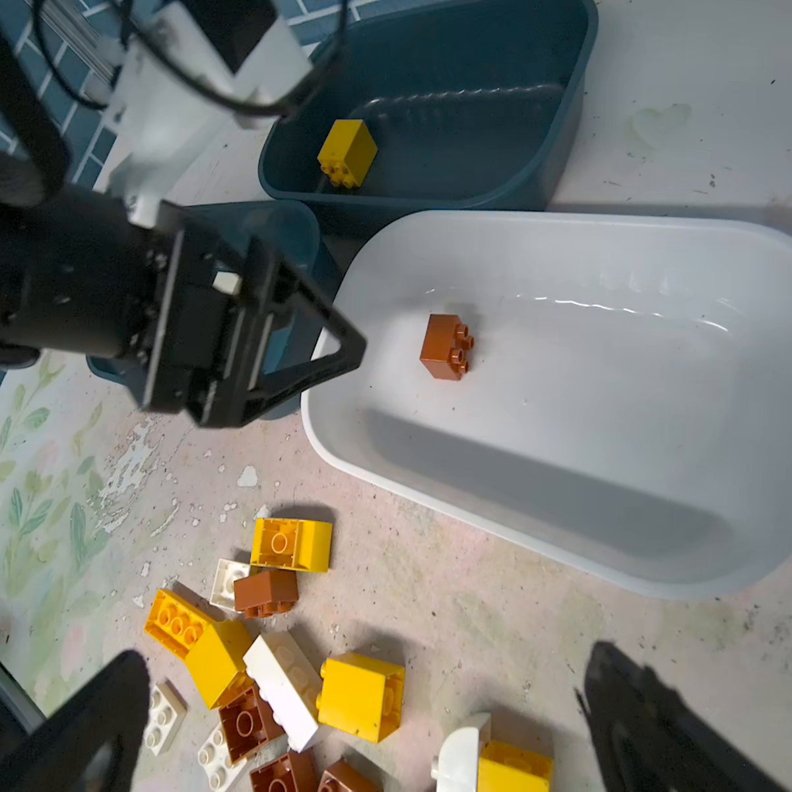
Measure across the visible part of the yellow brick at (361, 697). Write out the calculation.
Real size ≈ 4.8 cm
Edge pixels: (322, 687), (401, 708)
Size in pixels = √((401 - 322)² + (708 - 687)²) = 82 px
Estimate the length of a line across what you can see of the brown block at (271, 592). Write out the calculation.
Real size ≈ 4.3 cm
Edge pixels: (235, 602), (297, 585)
Size in pixels = √((297 - 235)² + (602 - 585)²) = 64 px
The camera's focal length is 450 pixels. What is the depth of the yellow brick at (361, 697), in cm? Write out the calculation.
Distance from the camera = focal length × real size / size in pixels = 450 × 4.8 / 82 = 26.3 cm
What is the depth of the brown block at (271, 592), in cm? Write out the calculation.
Distance from the camera = focal length × real size / size in pixels = 450 × 4.3 / 64 = 30.2 cm
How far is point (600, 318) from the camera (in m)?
0.277
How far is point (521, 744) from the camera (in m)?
0.236
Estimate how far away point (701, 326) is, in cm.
25.1
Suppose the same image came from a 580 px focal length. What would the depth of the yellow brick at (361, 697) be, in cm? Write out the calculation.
Distance from the camera = focal length × real size / size in pixels = 580 × 4.8 / 82 = 34.0 cm
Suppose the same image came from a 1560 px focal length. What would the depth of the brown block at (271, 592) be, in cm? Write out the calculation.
Distance from the camera = focal length × real size / size in pixels = 1560 × 4.3 / 64 = 104.8 cm
